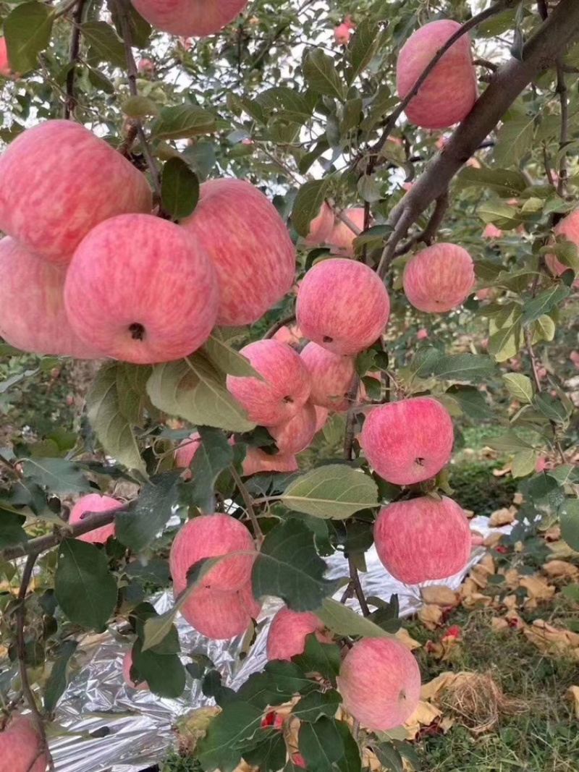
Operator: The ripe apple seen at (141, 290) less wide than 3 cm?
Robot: No
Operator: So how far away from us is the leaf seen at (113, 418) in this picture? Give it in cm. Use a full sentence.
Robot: The camera is separated from the leaf seen at (113, 418) by 59.5 cm.
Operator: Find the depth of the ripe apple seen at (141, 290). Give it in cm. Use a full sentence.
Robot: The ripe apple seen at (141, 290) has a depth from the camera of 49.0 cm.
